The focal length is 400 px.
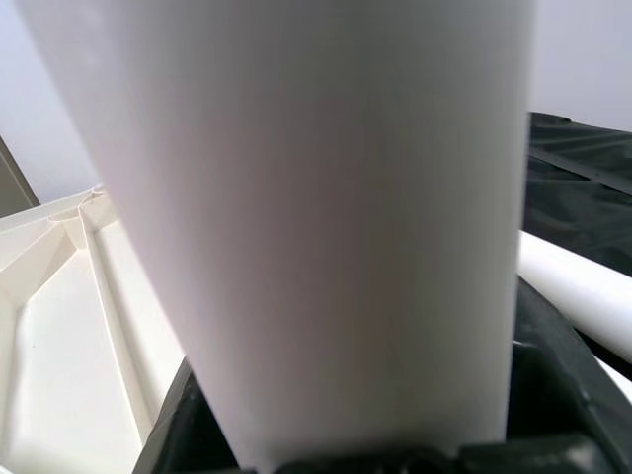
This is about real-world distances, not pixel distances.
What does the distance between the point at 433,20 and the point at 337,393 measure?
5.2 centimetres

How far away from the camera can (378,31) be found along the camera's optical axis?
43 mm

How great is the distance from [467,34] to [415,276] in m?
0.03

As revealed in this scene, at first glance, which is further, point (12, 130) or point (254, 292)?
point (12, 130)

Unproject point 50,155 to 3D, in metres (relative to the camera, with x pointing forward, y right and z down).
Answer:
(0.422, -0.282, -0.082)

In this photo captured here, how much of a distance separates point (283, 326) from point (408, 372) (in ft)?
0.07

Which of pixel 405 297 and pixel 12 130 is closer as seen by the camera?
pixel 405 297

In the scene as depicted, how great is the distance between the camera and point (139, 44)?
0.04 metres

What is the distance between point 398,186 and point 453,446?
46 millimetres

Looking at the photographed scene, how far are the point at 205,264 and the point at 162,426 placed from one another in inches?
1.20

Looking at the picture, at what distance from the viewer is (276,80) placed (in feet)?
0.14

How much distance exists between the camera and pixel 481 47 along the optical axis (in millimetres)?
46

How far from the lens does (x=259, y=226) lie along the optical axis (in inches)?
2.00

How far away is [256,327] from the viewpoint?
0.06 m

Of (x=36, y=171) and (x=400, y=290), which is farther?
(x=36, y=171)

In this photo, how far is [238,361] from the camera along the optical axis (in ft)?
0.20

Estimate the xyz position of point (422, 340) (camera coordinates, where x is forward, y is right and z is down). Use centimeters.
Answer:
(5.8, 1.5, 1.6)

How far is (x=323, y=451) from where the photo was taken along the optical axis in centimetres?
6.5

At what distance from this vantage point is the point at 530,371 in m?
0.07

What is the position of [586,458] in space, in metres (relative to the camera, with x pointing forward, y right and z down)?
(0.053, 0.036, 0.030)
